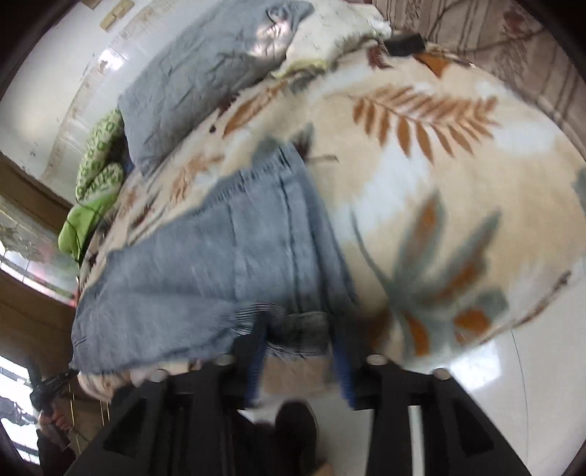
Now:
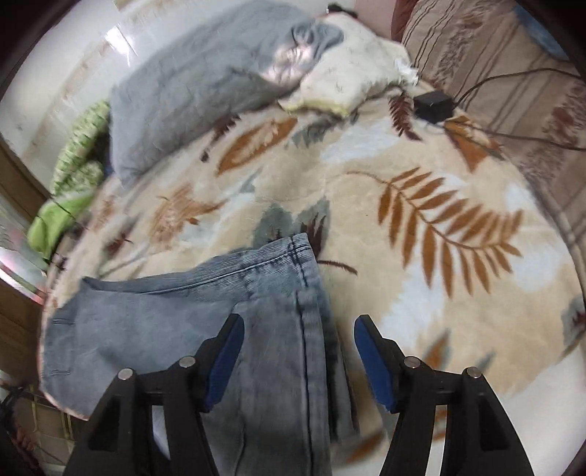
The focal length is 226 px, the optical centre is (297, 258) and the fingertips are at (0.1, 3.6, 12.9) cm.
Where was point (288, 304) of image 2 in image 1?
[275, 189]
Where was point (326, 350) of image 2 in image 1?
[309, 214]
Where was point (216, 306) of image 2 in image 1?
[218, 214]
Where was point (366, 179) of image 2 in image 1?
[342, 99]
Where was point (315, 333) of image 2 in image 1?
[298, 200]
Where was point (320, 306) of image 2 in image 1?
[303, 182]
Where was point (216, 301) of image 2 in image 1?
[218, 211]
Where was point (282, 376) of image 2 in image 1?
[270, 249]
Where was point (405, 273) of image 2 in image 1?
[383, 151]
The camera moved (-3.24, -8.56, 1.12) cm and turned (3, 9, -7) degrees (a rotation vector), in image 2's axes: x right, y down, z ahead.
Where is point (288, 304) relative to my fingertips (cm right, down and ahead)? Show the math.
In image 1: (275, 189)
Lens distortion: small
Corrected for the turn = (275, 189) rotated by (-3, -9, 7) degrees = (247, 196)
Disparity in y = 196 - 304 = -108 px
Pixels from centre = 196 - 258 = -62 px
Depth = (focal length × move down - pixels from centre × move ahead) / disparity = (226 × (-8.56) - (-62) × 1.12) / (-108) = (-1934.56 - (-69.44)) / (-108) = -1865.12 / (-108) = 17.3 cm
Right of the camera = (x - centre x) × depth / focal length = (288 - 297) × 17.3 / 226 = -0.7 cm
Down from the camera = (y - centre y) × depth / focal length = (304 - 258) × 17.3 / 226 = 3.5 cm
From the fingertips = (right, down, depth) - fingertips = (-0.7, 3.5, 17.3) - (0.1, 3.6, 12.9) = (-0.8, -0.1, 4.4) cm
Between the fingers? no
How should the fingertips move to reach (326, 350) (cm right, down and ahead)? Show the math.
In image 1: (309, 214)
Lens distortion: small
Corrected for the turn = (309, 214) rotated by (-3, -9, 7) degrees = (278, 226)
Disparity in y = 226 - 350 = -124 px
Pixels from centre = 226 - 258 = -32 px
Depth = (focal length × move down - pixels from centre × move ahead) / disparity = (226 × (-8.56) - (-32) × 1.12) / (-124) = (-1934.56 - (-35.84)) / (-124) = -1898.72 / (-124) = 15.3 cm
Right of the camera ≈ 2.1 cm
Down from the camera ≈ 6.7 cm
From the fingertips = (right, down, depth) - fingertips = (2.1, 6.7, 15.3) - (0.1, 3.6, 12.9) = (2.0, 3.1, 2.4) cm
Between the fingers? no
